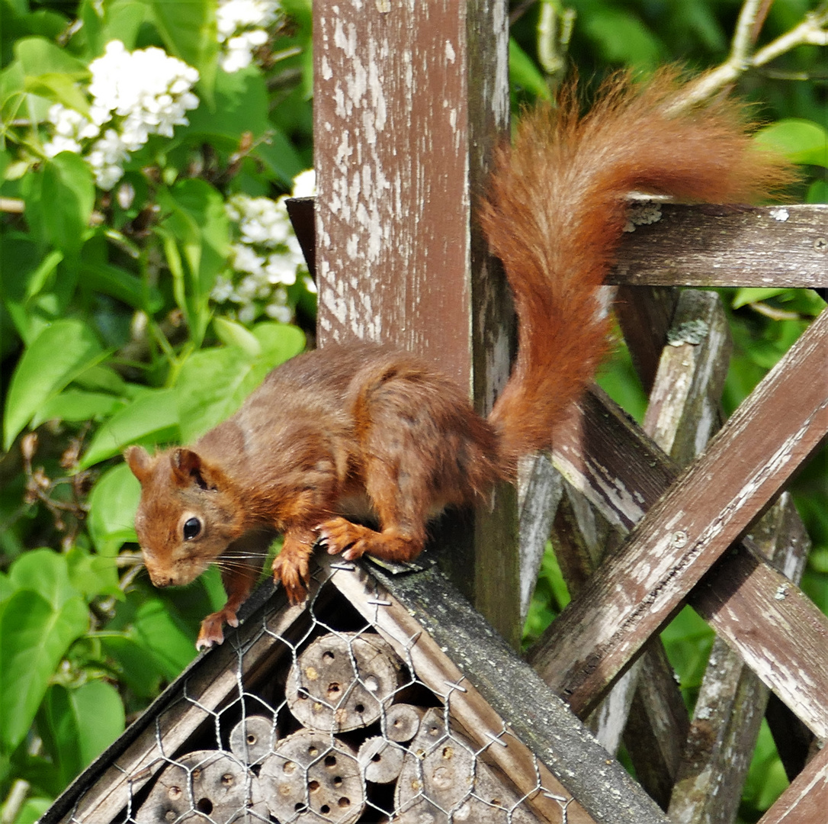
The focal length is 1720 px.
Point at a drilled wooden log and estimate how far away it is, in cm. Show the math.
Pixel: (342, 681)
Opposite edges: (288, 706), (396, 658)
Size in pixels = √((396 − 288)² + (706 − 658)²) = 118 px
Actual size ≈ 4.5 cm
Depth = focal length × actual size ÷ size in pixels = 1720 × 4.5 ÷ 118 = 65.6 cm
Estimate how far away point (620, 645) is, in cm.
73.9
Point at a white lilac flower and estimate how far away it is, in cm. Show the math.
Pixel: (125, 107)
Opposite edges: (49, 156), (181, 61)
Size in pixels = √((181 − 49)² + (156 − 61)²) = 163 px
Actual size ≈ 8.6 cm
Depth = focal length × actual size ÷ size in pixels = 1720 × 8.6 ÷ 163 = 90.7 cm
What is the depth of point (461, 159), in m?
0.705
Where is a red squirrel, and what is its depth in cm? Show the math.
Pixel: (409, 404)
Opposite edges: (155, 584), (732, 101)
Size in pixels = √((732 − 155)² + (584 − 101)²) = 752 px
Actual size ≈ 32.4 cm
Depth = focal length × actual size ÷ size in pixels = 1720 × 32.4 ÷ 752 = 74.1 cm
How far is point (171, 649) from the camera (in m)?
0.932
